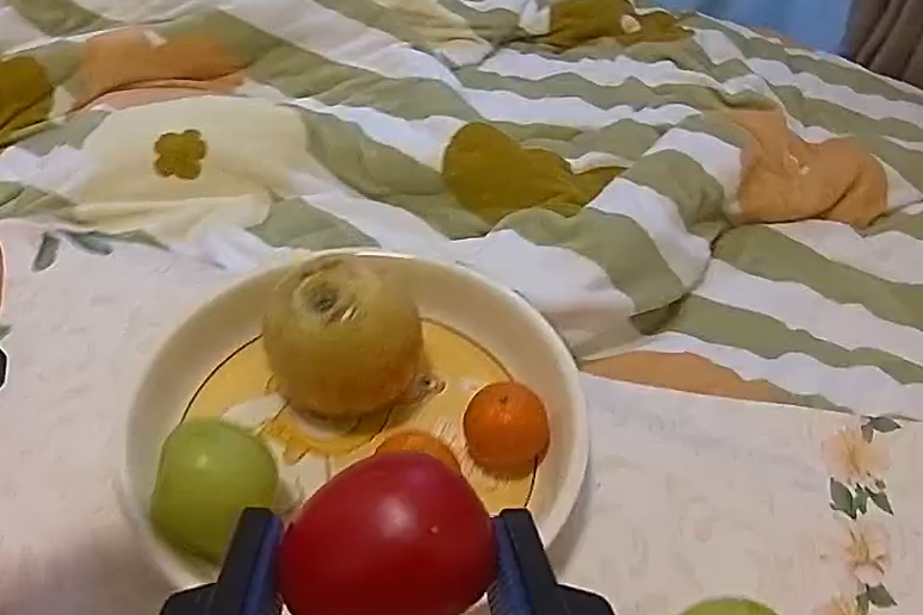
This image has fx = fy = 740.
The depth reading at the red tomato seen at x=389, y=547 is 10.5 cm.
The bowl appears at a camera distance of 35.6 cm.
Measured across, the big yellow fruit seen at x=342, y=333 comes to 6.7 cm.
